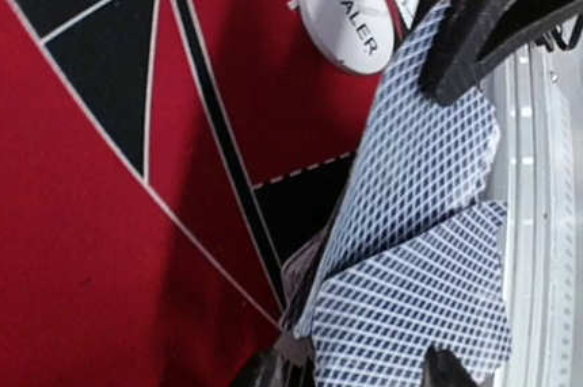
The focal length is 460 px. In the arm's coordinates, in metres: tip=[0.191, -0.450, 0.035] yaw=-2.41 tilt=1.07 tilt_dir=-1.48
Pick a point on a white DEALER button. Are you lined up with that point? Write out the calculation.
White DEALER button: at (345, 13)
Spot straight below the gripper: (318, 362)
Error right in the picture ≈ 0.022 m
Error up in the picture ≈ 0.112 m
Picture right, in the arm's axes = (cos(yaw), sin(yaw)) = (cos(-2.41), sin(-2.41)) = (-0.744, -0.668)
Picture up, in the arm's axes = (-sin(yaw), cos(yaw)) = (0.668, -0.744)
Move = error right * picture right + error up * picture up = 0.022 * (-0.744, -0.668) + 0.112 * (0.668, -0.744) = (0.058, -0.098) m
New position = tip + move = (0.191, -0.450) + (0.058, -0.098) = (0.249, -0.548) m
Length of the move = sqrt(0.058^2 + (-0.098)^2) = 0.114 m
Lined up (within 0.02 m)? 0.114 >= 0.02, so no
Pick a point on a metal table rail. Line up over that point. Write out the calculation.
Metal table rail: at (559, 224)
Spot straight below the gripper: (318, 362)
Error right in the picture ≈ 0.246 m
Error up in the picture ≈ 0.056 m
Picture right, in the arm's axes = (cos(yaw), sin(yaw)) = (cos(-2.41), sin(-2.41)) = (-0.744, -0.668)
Picture up, in the arm's axes = (-sin(yaw), cos(yaw)) = (0.668, -0.744)
Move = error right * picture right + error up * picture up = 0.246 * (-0.744, -0.668) + 0.056 * (0.668, -0.744) = (-0.146, -0.206) m
New position = tip + move = (0.191, -0.450) + (-0.146, -0.206) = (0.045, -0.656) m
Length of the move = sqrt((-0.146)^2 + (-0.206)^2) = 0.252 m
Lined up already (within 0.02 m)? 0.252 >= 0.02, so no
